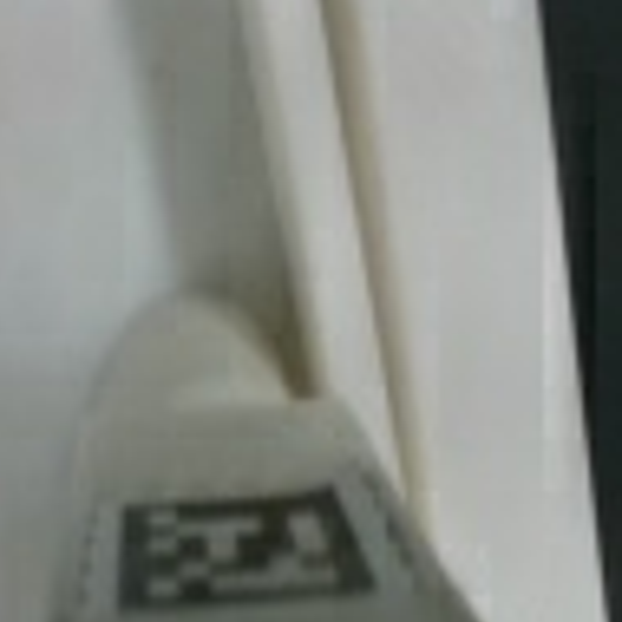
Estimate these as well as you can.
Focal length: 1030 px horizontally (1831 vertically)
Which has the larger distance to the camera, the point at (605, 461) or the point at (49, 284)? the point at (605, 461)
I'm wondering how far the point at (3, 343) is from the point at (520, 579). No need to be exact. about 7 cm
How far off is the point at (487, 206) from whoever took this picture? No need to be exact. about 13 cm
The point at (3, 343) — depth? No need to be exact. about 14 cm
Could you check if the point at (520, 579) is closer to the camera than 20 cm? Reply YES or NO. YES
